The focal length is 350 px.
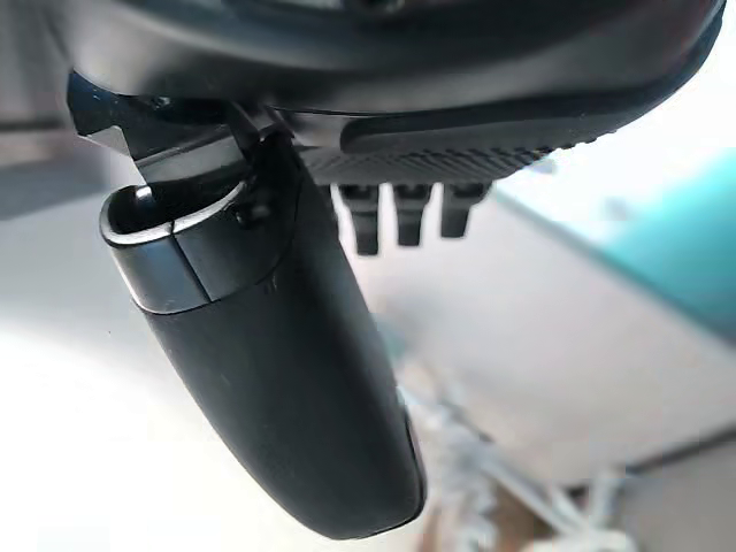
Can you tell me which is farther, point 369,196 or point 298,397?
point 369,196

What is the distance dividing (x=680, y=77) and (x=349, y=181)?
0.070m

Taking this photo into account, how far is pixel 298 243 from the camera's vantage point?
67 millimetres

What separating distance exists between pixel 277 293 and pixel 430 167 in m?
0.047

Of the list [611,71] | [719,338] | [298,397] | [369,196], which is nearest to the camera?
[611,71]

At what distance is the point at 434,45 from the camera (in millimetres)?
46

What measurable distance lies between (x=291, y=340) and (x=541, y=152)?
0.202ft

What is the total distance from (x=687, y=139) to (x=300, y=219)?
1.021 metres

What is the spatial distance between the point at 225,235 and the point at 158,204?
1.6 centimetres

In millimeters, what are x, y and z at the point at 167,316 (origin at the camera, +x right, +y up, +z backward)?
(-36, -5, -63)

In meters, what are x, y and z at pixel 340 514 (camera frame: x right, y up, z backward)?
(-0.006, -0.056, -0.086)

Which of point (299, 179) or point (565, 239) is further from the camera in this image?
point (565, 239)

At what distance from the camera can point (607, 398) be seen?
101.3 centimetres

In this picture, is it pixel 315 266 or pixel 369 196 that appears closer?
pixel 315 266

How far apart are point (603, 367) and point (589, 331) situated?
0.396 feet

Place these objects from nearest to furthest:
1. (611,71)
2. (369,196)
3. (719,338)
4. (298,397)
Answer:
(611,71)
(298,397)
(369,196)
(719,338)

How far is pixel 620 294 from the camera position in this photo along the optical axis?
87.2cm

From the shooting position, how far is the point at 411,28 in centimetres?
4.4

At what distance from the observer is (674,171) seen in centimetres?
77.8

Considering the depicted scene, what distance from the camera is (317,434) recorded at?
0.077 meters

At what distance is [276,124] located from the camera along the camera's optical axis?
63 mm

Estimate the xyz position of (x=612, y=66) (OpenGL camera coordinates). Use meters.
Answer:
(0.036, 0.032, -0.050)

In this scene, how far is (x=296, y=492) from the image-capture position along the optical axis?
0.082 metres
